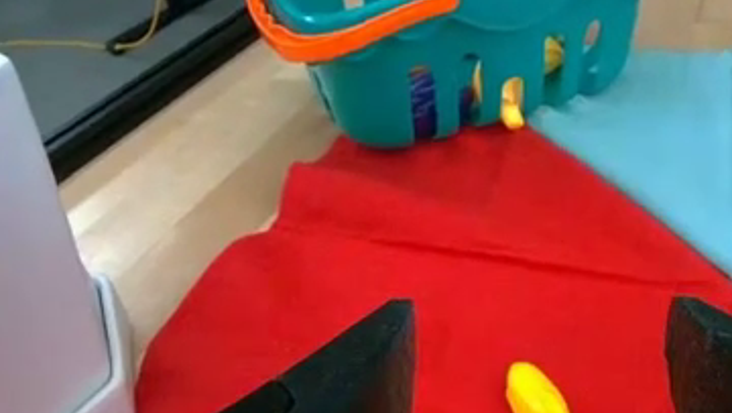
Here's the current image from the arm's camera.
At what distance from the camera does point (489, 401) appear? A rough figure will do.
Answer:
About 24 centimeters.
what depth is point (428, 161) at
A rough figure will do.
Answer:
I'd estimate 36 centimeters.
Compared with point (588, 403), is point (564, 175) closer to the camera?
Answer:
no
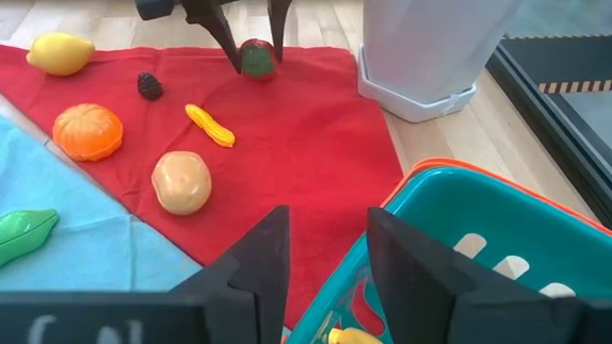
At what distance from the camera does point (514, 83) appear? A rough figure will do.
Answer:
About 39 centimeters.
what depth is point (377, 232) at
A rough figure will do.
Answer:
I'd estimate 9 centimeters.
Compared with point (49, 164), is point (343, 334) closer to the camera?
Answer:
yes
